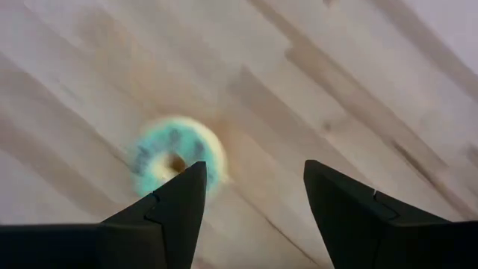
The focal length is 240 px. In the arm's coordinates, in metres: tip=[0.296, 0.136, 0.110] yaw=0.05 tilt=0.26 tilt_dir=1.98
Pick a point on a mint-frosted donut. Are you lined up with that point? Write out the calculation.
Mint-frosted donut: at (178, 141)
Where the gripper would land: (261, 138)
Offset right in the picture: about -0.068 m
Offset up in the picture: about 0.000 m
Picture right, in the arm's axes = (cos(yaw), sin(yaw)) = (cos(0.05), sin(0.05)) = (0.999, 0.050)
Picture up, in the arm's axes = (-sin(yaw), cos(yaw)) = (-0.050, 0.999)
Move = offset right * picture right + offset up * picture up = -0.068 * (0.999, 0.050) + 0.000 * (-0.050, 0.999) = (-0.068, -0.003) m
New position = tip + move = (0.296, 0.136) + (-0.068, -0.003) = (0.228, 0.133) m
Distance to move = sqrt((-0.068)^2 + (-0.003)^2) = 0.068 m
Lined up (within 0.02 m)? 0.068 >= 0.02, so no
